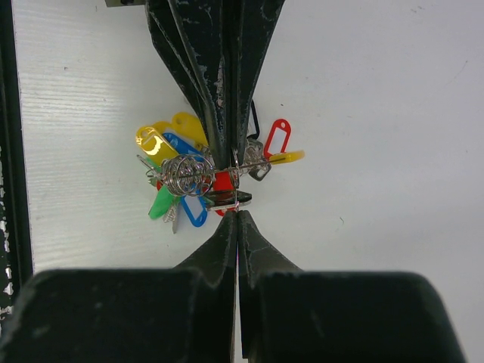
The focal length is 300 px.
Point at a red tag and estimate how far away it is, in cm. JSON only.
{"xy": [280, 134], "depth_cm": 31.2}
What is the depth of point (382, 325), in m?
0.030
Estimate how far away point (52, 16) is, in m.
0.235
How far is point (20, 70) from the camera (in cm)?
22.7
